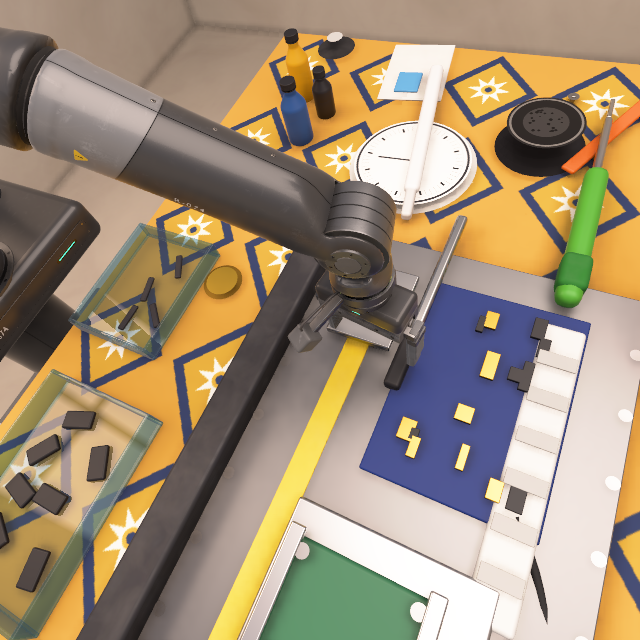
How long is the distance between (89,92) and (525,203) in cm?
67.2

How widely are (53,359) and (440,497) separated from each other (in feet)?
2.170

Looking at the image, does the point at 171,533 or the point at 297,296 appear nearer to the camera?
the point at 171,533

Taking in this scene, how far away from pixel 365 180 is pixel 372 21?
1806 millimetres

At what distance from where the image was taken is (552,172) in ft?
2.591

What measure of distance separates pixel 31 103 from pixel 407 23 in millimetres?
2273

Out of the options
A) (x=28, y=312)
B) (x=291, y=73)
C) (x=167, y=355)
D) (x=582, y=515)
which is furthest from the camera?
(x=291, y=73)

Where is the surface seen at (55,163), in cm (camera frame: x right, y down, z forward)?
(-122.8, -72.7, 215.2)

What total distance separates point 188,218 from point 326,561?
0.651 meters

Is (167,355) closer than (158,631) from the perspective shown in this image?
No

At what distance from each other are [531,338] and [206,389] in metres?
0.478

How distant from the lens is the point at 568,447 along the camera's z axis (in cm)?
56.9

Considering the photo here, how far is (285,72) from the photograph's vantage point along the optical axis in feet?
3.485

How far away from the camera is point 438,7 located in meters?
2.029

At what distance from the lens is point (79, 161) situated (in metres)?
0.360

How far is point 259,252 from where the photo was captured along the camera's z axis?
0.824 metres

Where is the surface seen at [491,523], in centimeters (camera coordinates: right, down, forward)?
(19.6, 23.3, 53.1)

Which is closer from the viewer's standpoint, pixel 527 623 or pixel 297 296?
pixel 527 623

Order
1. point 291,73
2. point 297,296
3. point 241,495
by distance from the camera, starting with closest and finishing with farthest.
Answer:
point 241,495, point 297,296, point 291,73

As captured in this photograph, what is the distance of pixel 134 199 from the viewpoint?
2.051m

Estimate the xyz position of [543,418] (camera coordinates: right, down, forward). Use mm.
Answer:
(279, 123, 578)

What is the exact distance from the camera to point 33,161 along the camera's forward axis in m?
2.058

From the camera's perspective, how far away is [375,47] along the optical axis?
104.7 cm
